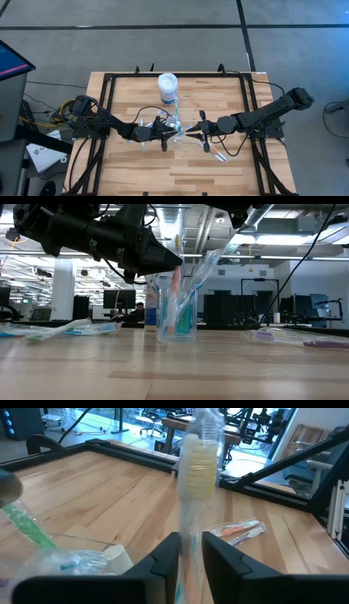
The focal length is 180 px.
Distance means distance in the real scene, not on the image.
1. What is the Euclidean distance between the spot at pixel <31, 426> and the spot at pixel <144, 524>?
3.644 m.
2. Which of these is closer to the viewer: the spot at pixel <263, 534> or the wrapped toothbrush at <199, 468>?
The wrapped toothbrush at <199, 468>.
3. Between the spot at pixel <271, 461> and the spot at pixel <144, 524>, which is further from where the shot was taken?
The spot at pixel <271, 461>.
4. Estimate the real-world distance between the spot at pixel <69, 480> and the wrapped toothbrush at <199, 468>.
0.409 m.
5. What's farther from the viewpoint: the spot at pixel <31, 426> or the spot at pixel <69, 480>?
The spot at pixel <31, 426>.
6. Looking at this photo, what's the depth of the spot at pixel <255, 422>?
2.263 m.
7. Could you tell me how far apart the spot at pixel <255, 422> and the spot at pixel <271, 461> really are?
2.051 m.
